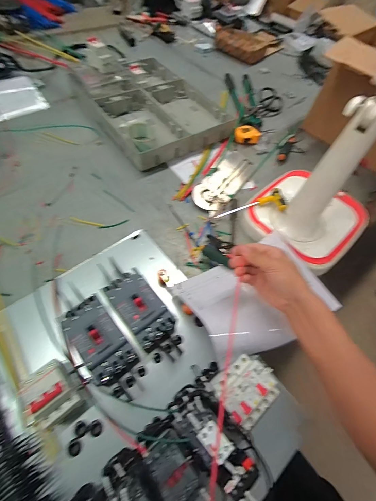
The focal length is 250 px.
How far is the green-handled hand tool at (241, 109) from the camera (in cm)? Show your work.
Edge pixels: (243, 76), (260, 129)
Actual size across the line of sight ≈ 21.3 cm
Apparent size = sqrt((260 - 243)^2 + (129 - 76)^2) = 56 px
Depth = focal length * actual size / apparent size = 250 * 21.3 / 56 = 95.1 cm
